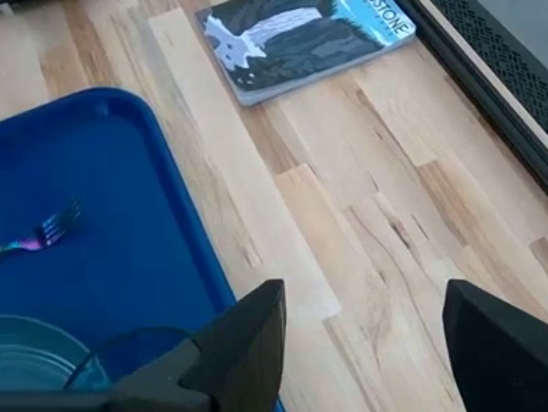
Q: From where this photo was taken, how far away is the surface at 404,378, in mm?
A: 368
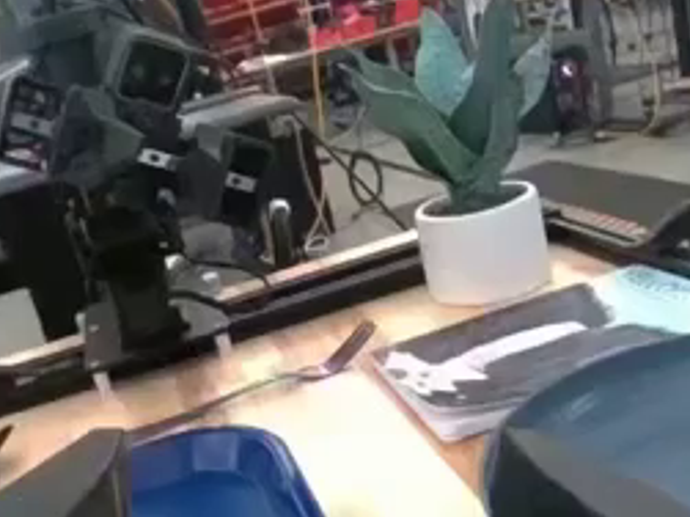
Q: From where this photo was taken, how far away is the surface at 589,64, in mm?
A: 4824
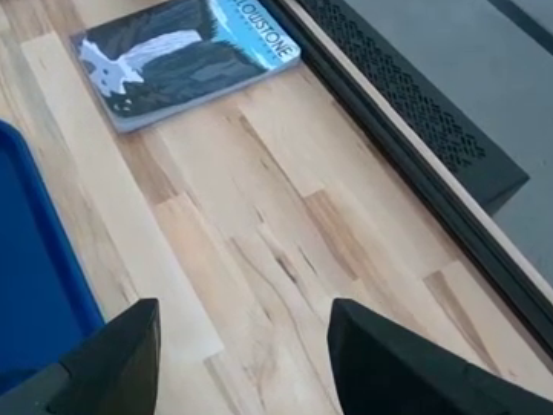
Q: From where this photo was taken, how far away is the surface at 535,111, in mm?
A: 1897
